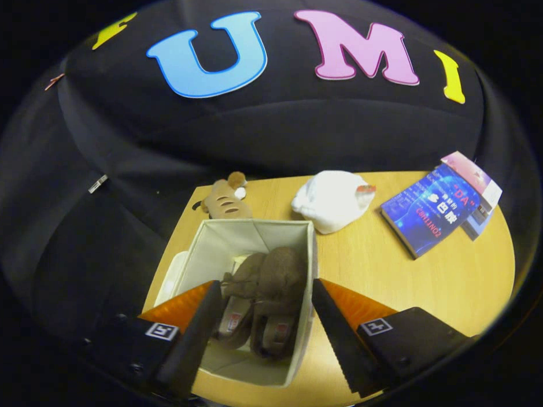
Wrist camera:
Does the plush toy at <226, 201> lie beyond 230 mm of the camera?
Yep
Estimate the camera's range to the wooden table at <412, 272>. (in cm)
30.3 cm
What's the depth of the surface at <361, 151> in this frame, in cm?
56.8 cm
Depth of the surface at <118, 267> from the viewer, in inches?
24.0 in
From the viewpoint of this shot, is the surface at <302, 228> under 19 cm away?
Nope
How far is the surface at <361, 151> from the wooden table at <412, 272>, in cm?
45.6 cm
